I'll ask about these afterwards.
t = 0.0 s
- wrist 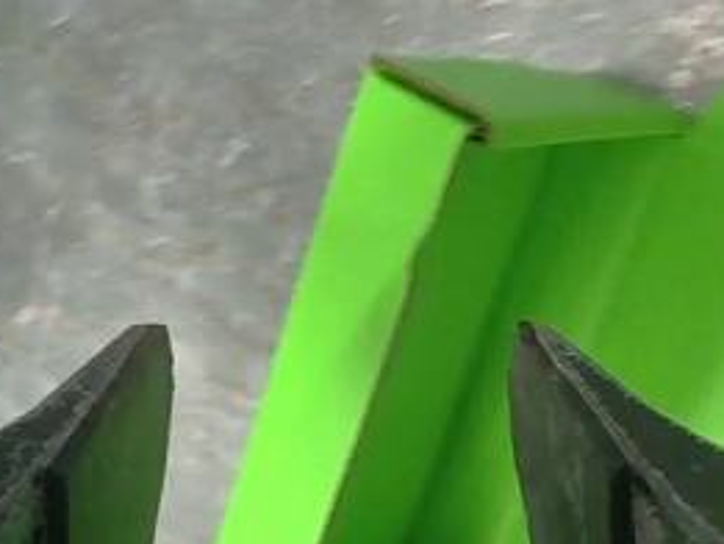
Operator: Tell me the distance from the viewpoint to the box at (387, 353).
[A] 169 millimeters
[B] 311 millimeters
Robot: [A]
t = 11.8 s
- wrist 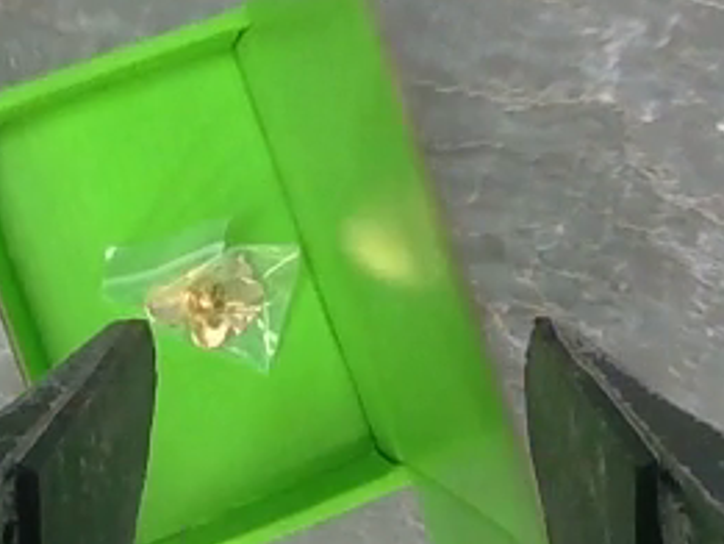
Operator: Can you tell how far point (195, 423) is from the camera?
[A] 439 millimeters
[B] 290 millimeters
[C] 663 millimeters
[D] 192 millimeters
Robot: [B]
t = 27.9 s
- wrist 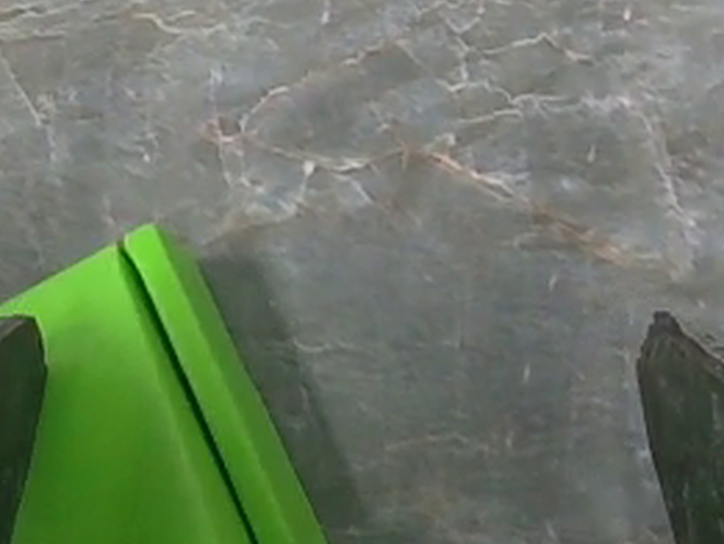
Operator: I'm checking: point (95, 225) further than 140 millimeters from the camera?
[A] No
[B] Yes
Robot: [B]
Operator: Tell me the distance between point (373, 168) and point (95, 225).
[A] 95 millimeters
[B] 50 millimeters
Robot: [B]
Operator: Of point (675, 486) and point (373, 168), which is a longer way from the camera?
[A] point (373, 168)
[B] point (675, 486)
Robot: [A]
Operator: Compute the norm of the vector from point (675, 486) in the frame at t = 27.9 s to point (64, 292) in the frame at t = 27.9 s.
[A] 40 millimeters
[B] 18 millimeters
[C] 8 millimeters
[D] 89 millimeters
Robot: [D]
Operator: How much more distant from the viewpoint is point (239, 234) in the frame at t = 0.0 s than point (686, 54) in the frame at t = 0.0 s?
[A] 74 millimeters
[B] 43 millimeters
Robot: [A]
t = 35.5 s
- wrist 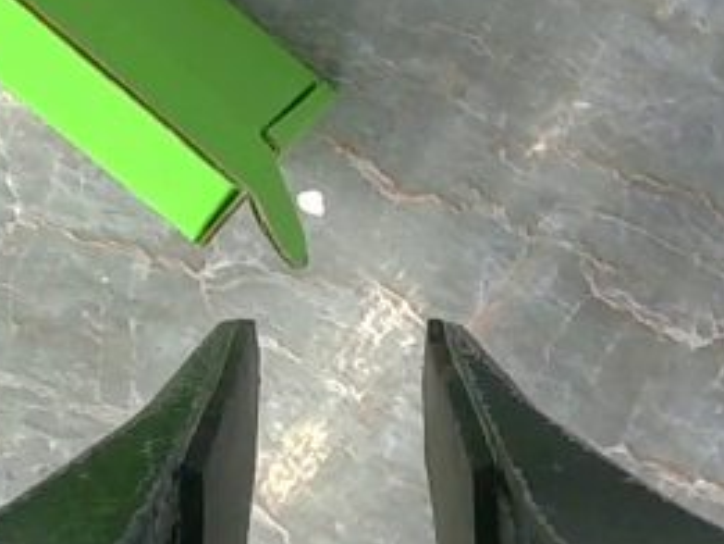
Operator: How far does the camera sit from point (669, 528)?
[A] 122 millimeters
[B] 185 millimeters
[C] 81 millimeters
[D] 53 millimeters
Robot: [C]
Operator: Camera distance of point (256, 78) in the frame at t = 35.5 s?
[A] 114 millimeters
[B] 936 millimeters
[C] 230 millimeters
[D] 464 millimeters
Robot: [C]
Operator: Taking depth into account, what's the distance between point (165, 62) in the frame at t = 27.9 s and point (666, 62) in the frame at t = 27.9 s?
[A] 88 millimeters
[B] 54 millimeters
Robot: [A]
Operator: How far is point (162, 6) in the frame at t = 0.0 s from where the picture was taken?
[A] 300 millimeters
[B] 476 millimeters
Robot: [A]
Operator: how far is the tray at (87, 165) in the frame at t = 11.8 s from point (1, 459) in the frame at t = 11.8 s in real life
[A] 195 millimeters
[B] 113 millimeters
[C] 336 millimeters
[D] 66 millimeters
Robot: [A]
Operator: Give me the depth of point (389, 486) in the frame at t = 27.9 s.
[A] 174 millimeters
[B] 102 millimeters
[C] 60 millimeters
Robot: [A]
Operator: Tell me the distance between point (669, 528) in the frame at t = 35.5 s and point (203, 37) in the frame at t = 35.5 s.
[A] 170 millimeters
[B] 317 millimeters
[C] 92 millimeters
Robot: [A]
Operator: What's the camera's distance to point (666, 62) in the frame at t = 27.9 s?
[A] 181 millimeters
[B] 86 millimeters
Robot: [A]
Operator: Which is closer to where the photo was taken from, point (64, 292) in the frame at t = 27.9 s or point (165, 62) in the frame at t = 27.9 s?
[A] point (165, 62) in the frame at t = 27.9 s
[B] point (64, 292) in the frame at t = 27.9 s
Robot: [B]
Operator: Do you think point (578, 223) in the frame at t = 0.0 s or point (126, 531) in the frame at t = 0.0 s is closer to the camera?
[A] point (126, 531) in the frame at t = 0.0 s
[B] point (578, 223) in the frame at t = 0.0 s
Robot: [A]
